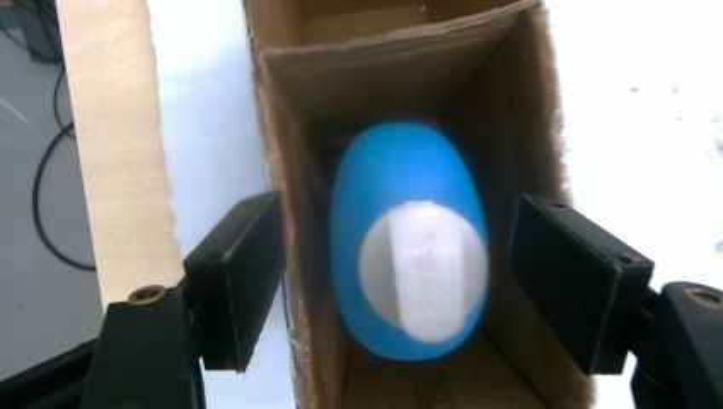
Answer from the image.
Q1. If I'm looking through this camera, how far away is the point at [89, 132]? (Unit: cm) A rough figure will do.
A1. 32 cm

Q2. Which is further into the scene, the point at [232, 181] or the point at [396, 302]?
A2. the point at [232, 181]

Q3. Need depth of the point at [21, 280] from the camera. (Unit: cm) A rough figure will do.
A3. 98 cm

